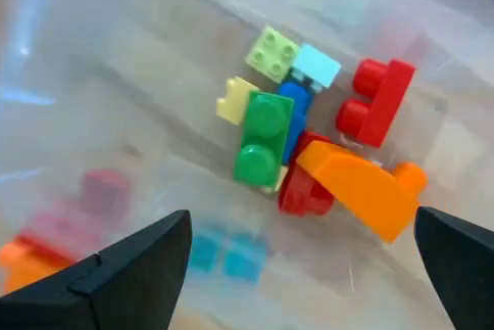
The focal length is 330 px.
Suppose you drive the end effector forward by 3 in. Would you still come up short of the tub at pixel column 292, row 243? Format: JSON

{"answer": true}

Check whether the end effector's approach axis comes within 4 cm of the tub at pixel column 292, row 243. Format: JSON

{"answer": false}

